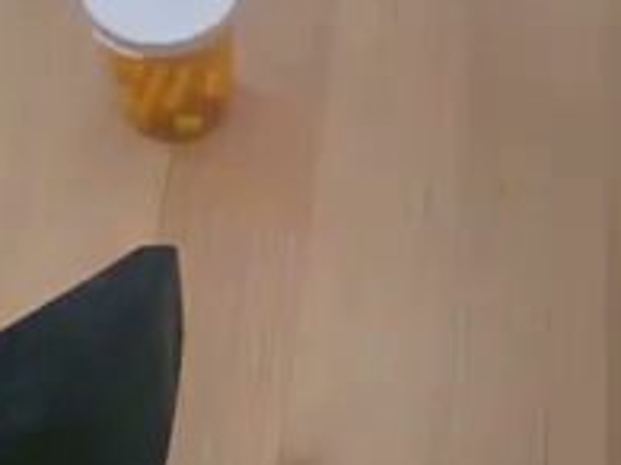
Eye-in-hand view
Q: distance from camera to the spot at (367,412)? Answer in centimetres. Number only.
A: 30.1
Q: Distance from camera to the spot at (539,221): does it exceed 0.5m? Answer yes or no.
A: no
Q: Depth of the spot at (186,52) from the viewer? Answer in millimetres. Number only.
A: 277
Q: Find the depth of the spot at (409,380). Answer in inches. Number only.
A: 12.0
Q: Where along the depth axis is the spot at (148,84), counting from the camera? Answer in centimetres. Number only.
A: 29.7
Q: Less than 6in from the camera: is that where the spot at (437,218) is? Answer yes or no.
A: no
